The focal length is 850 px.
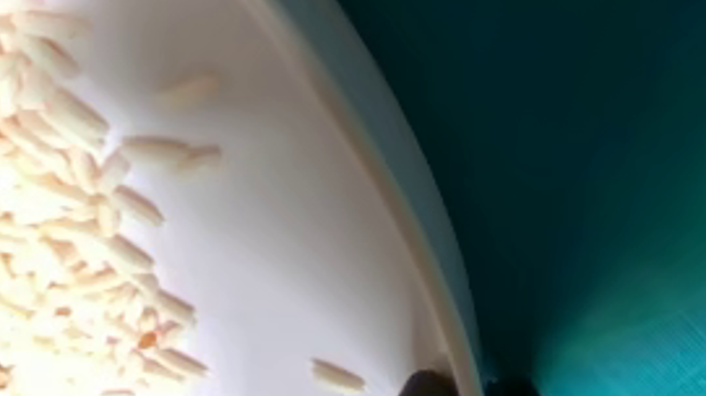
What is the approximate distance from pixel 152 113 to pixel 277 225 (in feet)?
0.05

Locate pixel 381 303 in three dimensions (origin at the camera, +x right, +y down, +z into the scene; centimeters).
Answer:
(0.3, 1.0, 8.5)

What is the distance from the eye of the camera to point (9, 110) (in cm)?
7.9

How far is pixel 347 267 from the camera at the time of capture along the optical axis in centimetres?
8.3

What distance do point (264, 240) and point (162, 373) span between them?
29 mm

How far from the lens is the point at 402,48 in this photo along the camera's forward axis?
71 mm

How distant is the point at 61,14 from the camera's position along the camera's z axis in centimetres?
7.1

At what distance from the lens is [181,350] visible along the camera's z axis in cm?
9.9

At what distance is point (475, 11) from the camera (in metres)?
0.07

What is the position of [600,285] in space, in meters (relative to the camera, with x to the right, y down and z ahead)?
(0.024, 0.009, 0.081)

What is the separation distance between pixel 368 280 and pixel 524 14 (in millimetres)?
31

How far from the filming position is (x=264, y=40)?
68 mm

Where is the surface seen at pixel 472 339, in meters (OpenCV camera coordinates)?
(0.012, 0.014, 0.085)

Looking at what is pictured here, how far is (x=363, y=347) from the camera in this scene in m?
0.09

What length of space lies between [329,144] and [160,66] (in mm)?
15

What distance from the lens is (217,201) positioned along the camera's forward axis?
0.08 m

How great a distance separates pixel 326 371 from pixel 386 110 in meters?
0.04

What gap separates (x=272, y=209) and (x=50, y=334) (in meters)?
0.04
